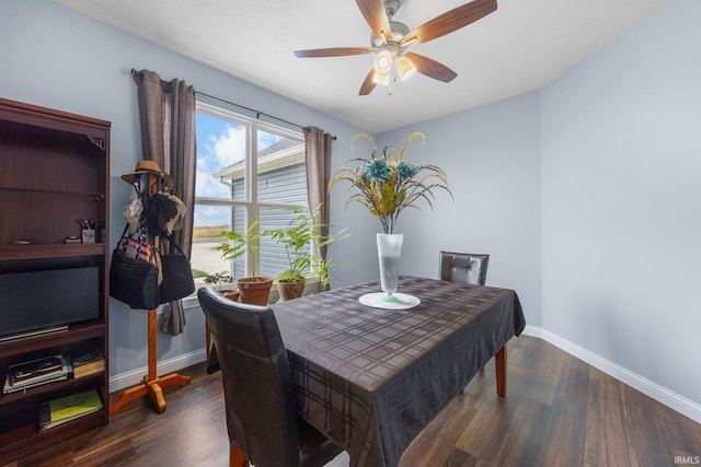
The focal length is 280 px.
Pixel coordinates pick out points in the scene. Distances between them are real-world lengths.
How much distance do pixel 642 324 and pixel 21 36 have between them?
463 centimetres

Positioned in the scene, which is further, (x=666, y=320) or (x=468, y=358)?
(x=666, y=320)

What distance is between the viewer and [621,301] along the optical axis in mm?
2238

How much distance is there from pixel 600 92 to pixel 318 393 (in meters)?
3.19

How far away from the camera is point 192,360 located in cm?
241

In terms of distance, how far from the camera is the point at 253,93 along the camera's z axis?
2863 millimetres

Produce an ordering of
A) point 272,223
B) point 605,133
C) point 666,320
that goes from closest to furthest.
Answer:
point 666,320, point 605,133, point 272,223

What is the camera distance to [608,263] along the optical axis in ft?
7.69

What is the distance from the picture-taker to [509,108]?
319 cm

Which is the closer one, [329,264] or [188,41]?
[188,41]

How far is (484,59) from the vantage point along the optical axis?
2.44 metres

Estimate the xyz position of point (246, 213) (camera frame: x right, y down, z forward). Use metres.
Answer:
(-1.08, -0.21, 2.91)

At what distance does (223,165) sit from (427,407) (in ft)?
8.84

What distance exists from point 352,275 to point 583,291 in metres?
2.62

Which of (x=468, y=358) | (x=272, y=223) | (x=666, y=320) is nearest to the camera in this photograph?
(x=468, y=358)

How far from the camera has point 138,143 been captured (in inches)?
84.0

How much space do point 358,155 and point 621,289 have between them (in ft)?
10.9

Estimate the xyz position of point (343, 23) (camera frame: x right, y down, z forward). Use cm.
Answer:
(-5, -150, 199)

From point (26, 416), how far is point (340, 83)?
3422 millimetres

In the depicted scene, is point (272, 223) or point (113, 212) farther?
point (272, 223)

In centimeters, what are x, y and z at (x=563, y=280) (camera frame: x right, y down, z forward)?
(213, 47, 278)

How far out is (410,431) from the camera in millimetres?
912

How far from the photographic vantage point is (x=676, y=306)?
1878 mm
